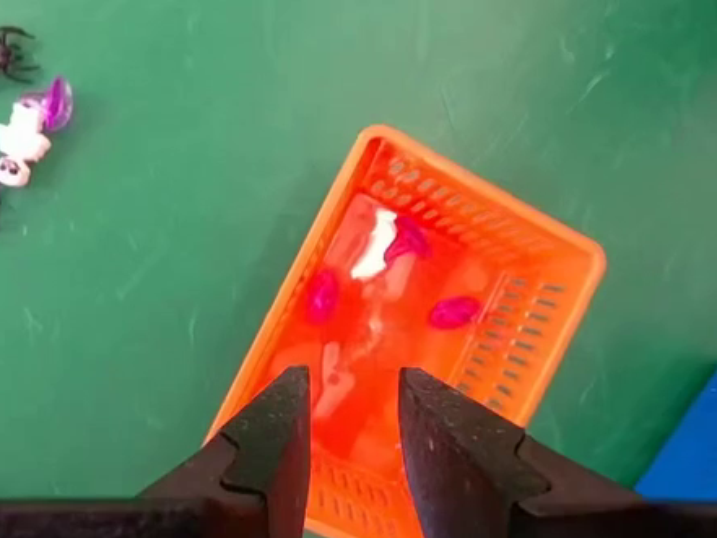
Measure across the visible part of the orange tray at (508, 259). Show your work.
Actual size ≈ 15.1 cm
Opposite edges: (315, 530), (491, 184)
Size in pixels = √((491 − 315)² + (530 − 184)²) = 388 px
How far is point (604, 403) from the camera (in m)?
0.278
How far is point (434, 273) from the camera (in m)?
0.260
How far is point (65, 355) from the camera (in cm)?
24.9
